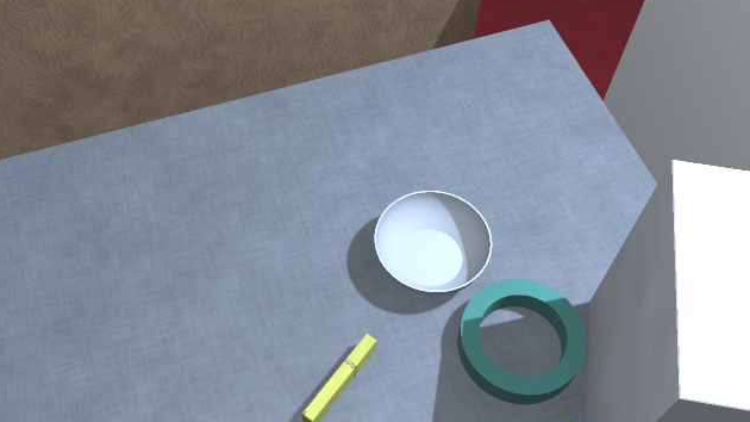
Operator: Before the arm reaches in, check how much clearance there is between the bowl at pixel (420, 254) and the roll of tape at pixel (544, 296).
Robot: 9 millimetres
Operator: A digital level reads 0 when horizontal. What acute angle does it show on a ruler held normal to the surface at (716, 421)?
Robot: 0 degrees
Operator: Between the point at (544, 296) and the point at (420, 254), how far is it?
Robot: 121 millimetres
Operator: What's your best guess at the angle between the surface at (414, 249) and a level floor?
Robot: 0 degrees
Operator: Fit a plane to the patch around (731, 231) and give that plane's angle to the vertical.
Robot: 90 degrees
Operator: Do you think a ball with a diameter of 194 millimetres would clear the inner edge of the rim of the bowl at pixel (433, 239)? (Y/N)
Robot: N
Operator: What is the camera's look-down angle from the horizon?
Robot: 57 degrees
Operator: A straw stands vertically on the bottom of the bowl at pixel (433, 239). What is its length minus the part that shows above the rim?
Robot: 33 millimetres
